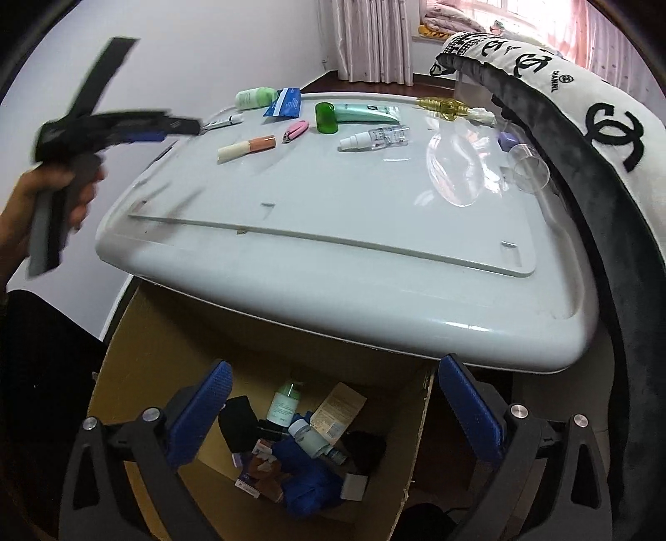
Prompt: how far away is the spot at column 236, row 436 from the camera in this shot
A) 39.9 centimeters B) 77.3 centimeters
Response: A

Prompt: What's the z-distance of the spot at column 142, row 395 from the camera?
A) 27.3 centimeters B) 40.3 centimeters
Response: A

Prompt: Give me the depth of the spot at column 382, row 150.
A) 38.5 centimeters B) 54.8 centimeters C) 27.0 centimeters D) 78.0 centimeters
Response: C

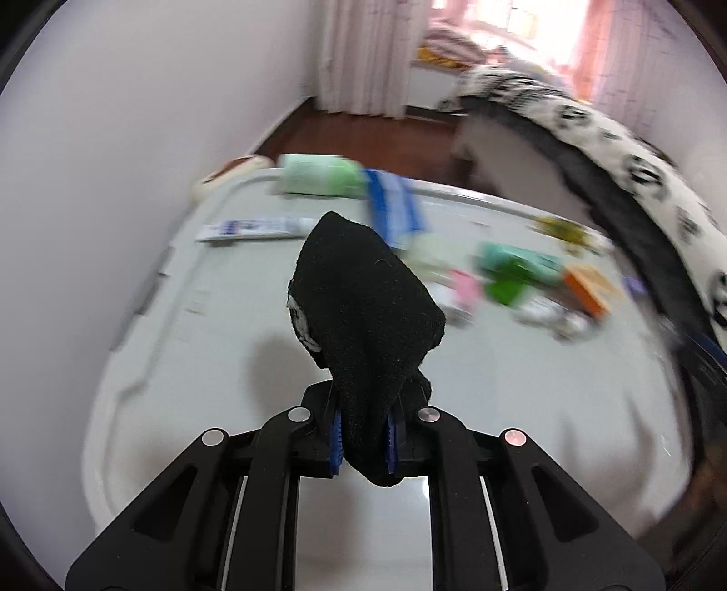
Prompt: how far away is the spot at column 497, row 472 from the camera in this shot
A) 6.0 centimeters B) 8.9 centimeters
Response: A

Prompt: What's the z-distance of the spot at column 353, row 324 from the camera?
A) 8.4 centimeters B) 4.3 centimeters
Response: A

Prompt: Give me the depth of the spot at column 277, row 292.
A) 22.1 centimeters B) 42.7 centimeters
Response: A

